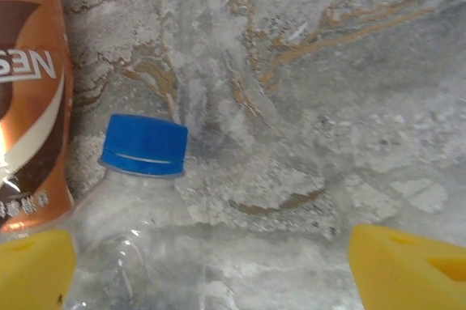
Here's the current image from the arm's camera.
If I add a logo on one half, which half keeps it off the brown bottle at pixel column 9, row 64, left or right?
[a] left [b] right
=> [b] right
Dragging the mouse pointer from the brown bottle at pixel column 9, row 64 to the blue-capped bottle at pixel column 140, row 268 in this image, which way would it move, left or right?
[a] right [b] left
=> [a] right
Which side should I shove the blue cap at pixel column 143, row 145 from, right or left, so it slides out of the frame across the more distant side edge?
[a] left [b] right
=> [a] left
